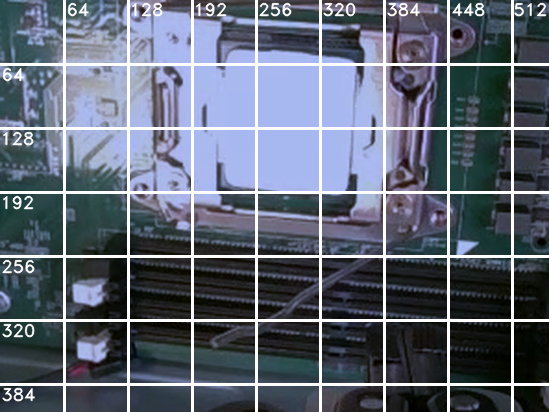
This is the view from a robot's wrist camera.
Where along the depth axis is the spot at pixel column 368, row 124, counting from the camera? ~21.2 centimetres.
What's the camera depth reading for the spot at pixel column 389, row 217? ~22.3 centimetres.
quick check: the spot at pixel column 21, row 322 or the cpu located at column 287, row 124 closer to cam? The cpu located at column 287, row 124.
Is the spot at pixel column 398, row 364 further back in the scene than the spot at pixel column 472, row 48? No.
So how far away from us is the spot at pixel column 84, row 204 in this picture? ~24.7 centimetres.
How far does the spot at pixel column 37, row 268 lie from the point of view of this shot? ~26.0 centimetres.
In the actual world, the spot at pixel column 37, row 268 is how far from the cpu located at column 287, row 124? ~10.5 centimetres.
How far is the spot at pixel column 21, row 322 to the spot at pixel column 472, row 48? ~18.1 centimetres.
